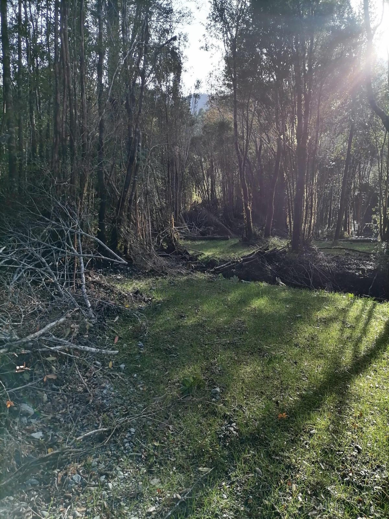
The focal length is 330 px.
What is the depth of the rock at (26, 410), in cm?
307.2
